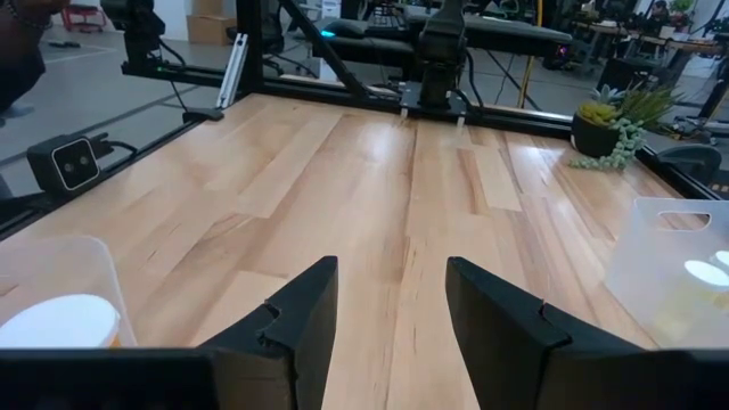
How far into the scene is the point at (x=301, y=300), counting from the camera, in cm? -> I'd say 7.6 cm.
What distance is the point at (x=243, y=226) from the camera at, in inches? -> Roughly 14.1 in from the viewpoint.
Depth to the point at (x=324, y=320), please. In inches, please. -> The depth is 3.2 in.
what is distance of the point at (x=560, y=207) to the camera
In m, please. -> I'd estimate 0.460 m.
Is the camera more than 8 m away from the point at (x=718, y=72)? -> no
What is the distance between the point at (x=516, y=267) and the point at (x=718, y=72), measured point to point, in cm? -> The distance is about 471.9 cm.
